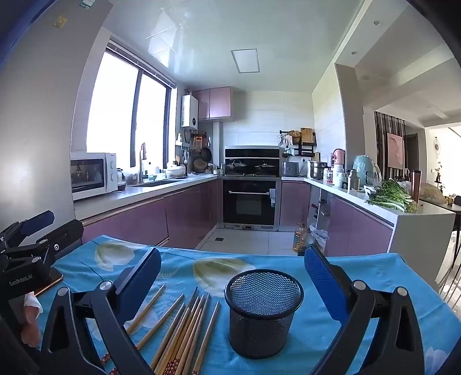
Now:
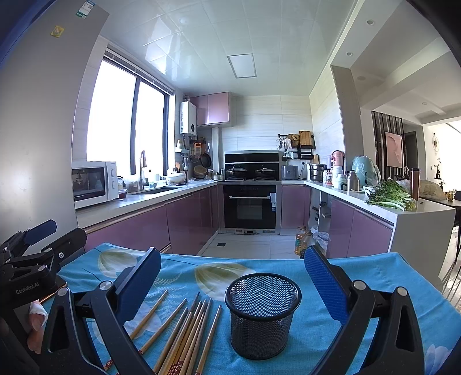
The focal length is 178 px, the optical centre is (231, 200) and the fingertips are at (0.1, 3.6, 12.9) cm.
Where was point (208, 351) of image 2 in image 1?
[205, 348]
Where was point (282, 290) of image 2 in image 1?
[283, 288]
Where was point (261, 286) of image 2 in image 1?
[262, 283]
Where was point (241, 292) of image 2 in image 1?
[241, 288]
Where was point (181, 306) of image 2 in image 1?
[178, 301]
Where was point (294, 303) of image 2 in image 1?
[296, 301]
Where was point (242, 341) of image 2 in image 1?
[242, 340]
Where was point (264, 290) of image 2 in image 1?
[265, 287]
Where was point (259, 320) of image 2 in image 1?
[260, 318]
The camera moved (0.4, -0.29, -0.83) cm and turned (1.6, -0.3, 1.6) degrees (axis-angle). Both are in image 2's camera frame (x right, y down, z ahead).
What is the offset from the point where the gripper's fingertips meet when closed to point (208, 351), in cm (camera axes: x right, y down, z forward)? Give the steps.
In image 1: (205, 348)
Lens distortion: too large to triangulate
Depth ≈ 17.7 cm
Right of the camera ≈ -3.2 cm
Down from the camera ≈ 20.8 cm
Offset = (right, down, depth) − fingertips = (-3.2, 20.8, 17.7) − (0.1, 3.6, 12.9) = (-3.3, 17.2, 4.8) cm
If I closed now, would that point be between the fingertips? no
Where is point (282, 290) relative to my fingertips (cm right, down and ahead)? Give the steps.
In image 1: (283, 288)
Lens distortion: too large to triangulate
Depth ≈ 19.8 cm
Right of the camera ≈ 6.6 cm
Down from the camera ≈ 11.5 cm
Offset = (right, down, depth) − fingertips = (6.6, 11.5, 19.8) − (0.1, 3.6, 12.9) = (6.5, 7.9, 6.9) cm
If I closed now, would that point be between the fingertips? no
